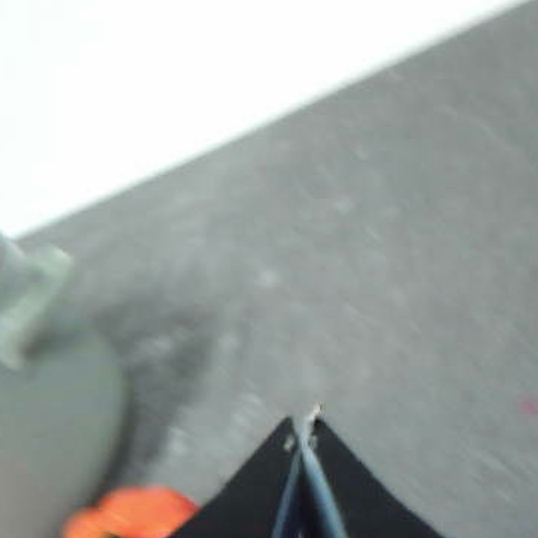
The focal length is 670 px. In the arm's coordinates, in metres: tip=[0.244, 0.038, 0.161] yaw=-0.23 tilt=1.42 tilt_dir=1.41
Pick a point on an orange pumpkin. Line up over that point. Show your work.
Orange pumpkin: at (115, 531)
Spot straight below the gripper: below the picture
Error right in the picture ≈ -0.128 m
Error up in the picture ≈ 0.094 m
Picture right, in the arm's axes = (cos(yaw), sin(yaw)) = (cos(-0.23), sin(-0.23)) = (0.974, -0.228)
Picture up, in the arm's axes = (-sin(yaw), cos(yaw)) = (0.228, 0.974)
Move = error right * picture right + error up * picture up = -0.128 * (0.974, -0.228) + 0.094 * (0.228, 0.974) = (-0.103, 0.121) m
Target = tip + move = (0.244, 0.038) + (-0.103, 0.121) = (0.141, 0.159) m
Length of the move = sqrt((-0.103)^2 + 0.121^2) = 0.159 m
Lined up before the move (within 0.02 m)? 0.159 >= 0.02, so no
